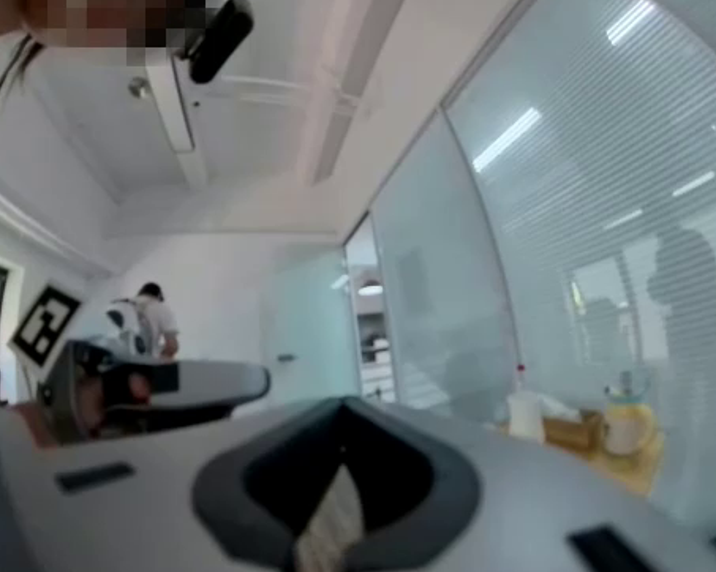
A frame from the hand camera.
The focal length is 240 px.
[request] Distance of the spot at pixel (408, 267) from the lens?
[reply] Around 1.70 m.
[request] Distance of the spot at pixel (244, 193) from the lens?
[reply] Around 3.00 m.
[request] Distance of the spot at pixel (288, 147) from the lens?
[reply] Around 2.87 m.
[request] Distance of the spot at pixel (143, 225) from the lens?
[reply] Around 2.39 m.
[request] Distance of the spot at pixel (165, 165) from the lens?
[reply] Around 2.34 m.
[request] Distance of the spot at pixel (241, 176) from the lens?
[reply] Around 3.06 m.
